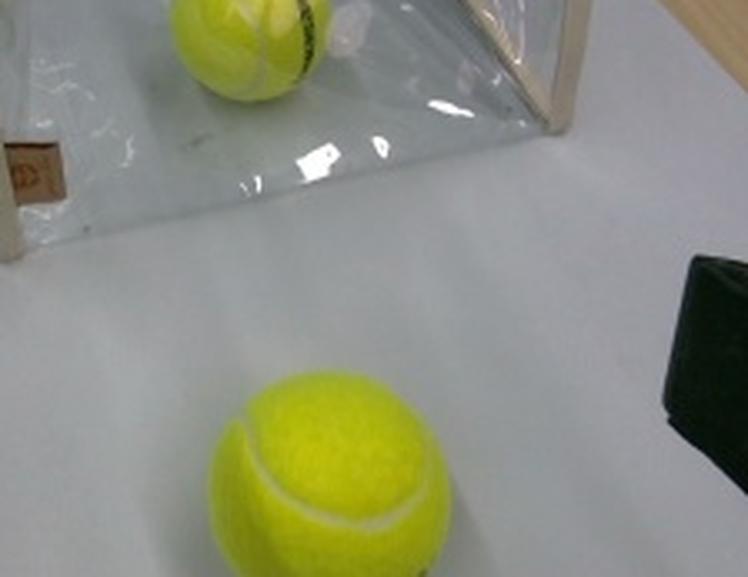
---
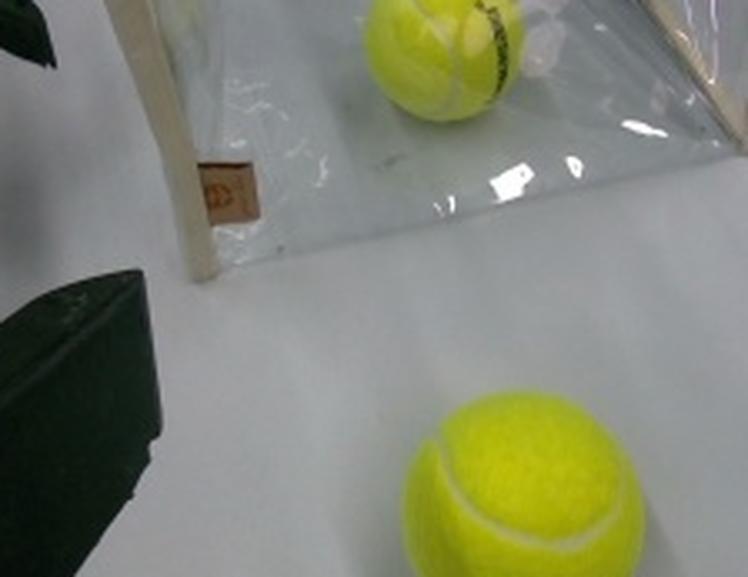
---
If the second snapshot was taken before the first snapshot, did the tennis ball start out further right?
yes
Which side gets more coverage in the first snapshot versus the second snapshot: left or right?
right
